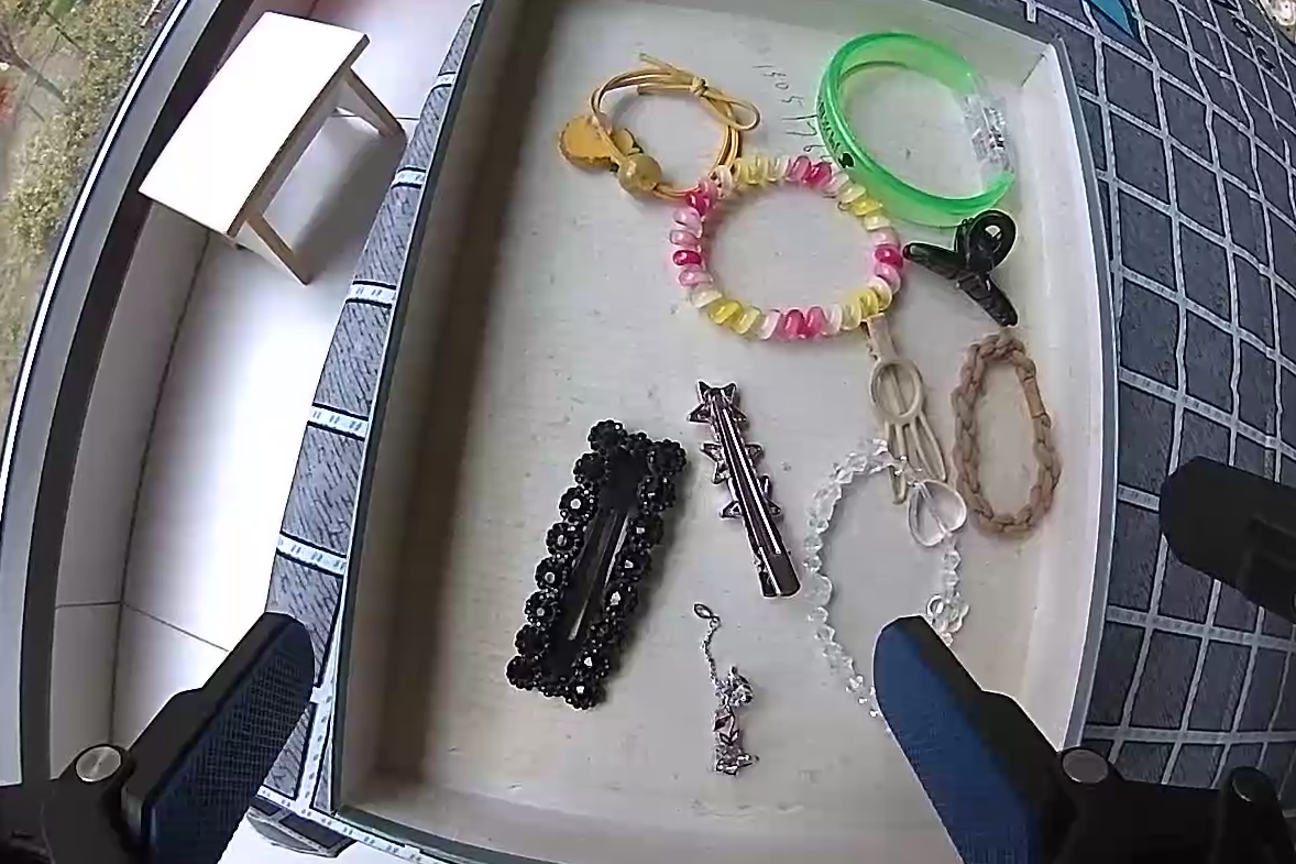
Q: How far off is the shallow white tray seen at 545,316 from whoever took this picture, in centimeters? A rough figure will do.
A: About 21 centimeters.
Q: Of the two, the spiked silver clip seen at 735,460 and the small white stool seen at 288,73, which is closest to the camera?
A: The spiked silver clip.
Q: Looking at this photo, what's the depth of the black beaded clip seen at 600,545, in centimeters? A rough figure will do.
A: About 19 centimeters.
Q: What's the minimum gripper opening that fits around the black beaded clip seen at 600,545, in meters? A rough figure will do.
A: About 0.03 meters.
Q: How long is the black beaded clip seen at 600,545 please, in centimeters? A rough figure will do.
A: About 8 centimeters.
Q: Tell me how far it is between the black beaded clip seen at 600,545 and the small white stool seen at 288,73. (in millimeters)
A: About 742 millimeters.
